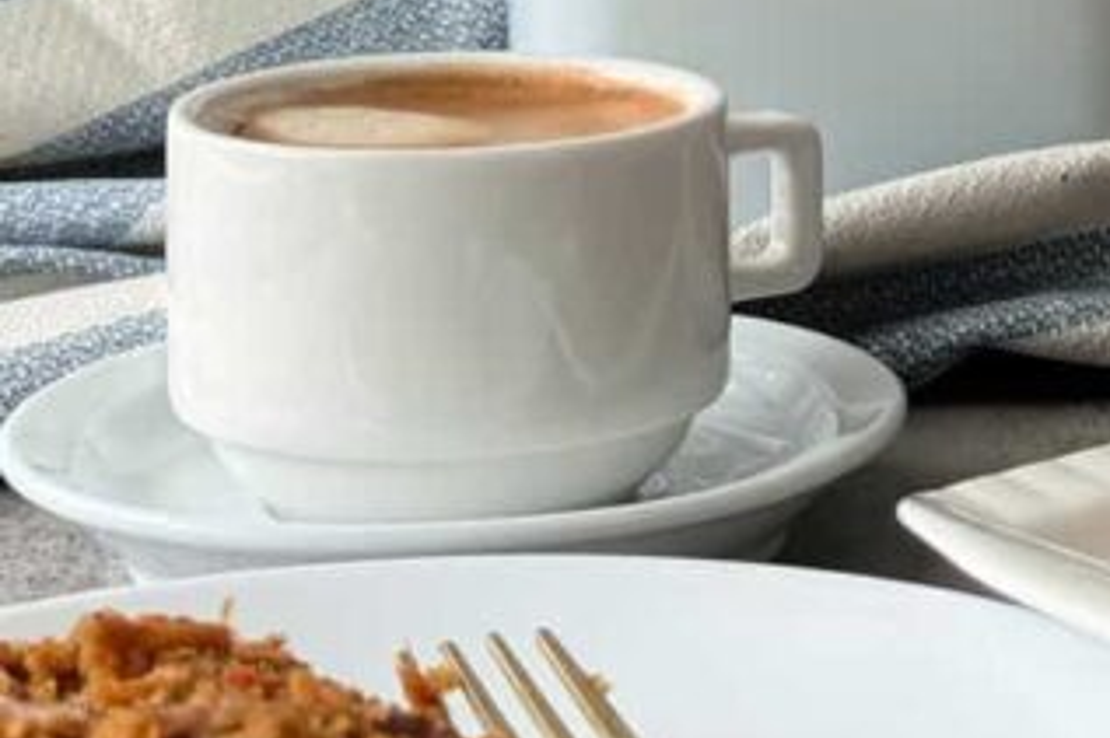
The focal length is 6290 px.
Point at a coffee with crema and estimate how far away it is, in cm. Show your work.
Position in the image: (446, 110)
Edge pixels: (211, 117), (681, 103)
Span in the image = √((681 - 211)² + (117 - 103)²) = 470 px
Physical span ≈ 6.7 cm
Depth = focal length · physical span / span in the image = 6290 · 6.7 / 470 = 89.7 cm
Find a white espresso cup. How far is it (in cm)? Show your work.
Position in the image: (463, 288)
Edge pixels: (169, 330), (821, 239)
Span in the image = √((821 - 169)² + (330 - 239)²) = 658 px
Physical span ≈ 9.1 cm
Depth = focal length · physical span / span in the image = 6290 · 9.1 / 658 = 87.0 cm
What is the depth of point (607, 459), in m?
0.88
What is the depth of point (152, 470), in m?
0.90
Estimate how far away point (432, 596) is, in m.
0.81
